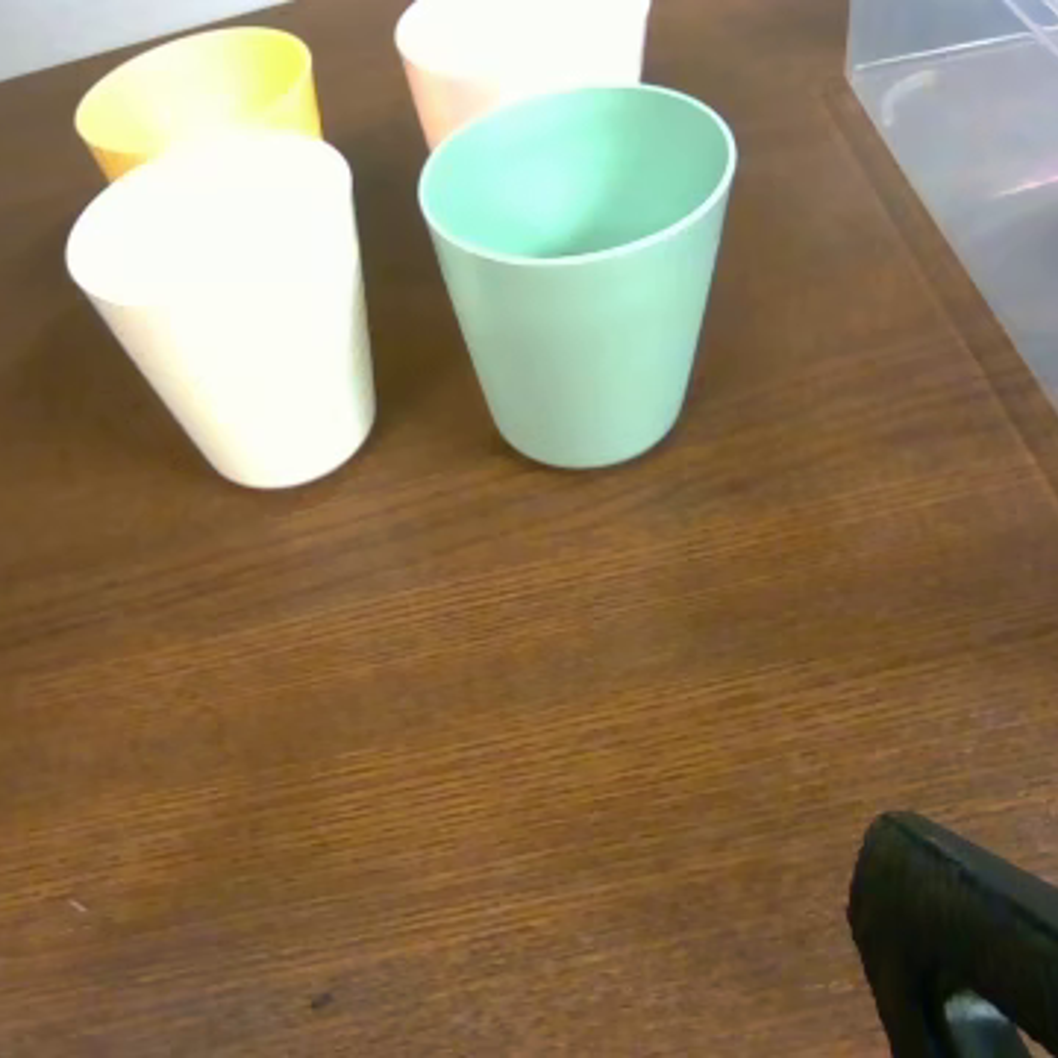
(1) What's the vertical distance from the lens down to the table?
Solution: about 0.215 m
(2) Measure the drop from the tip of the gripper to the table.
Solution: about 0.121 m
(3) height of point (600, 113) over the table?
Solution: about 0.079 m
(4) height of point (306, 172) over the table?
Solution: about 0.079 m
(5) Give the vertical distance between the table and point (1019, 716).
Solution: about 0.000 m
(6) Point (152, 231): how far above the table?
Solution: about 0.074 m
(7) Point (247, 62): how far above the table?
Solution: about 0.077 m
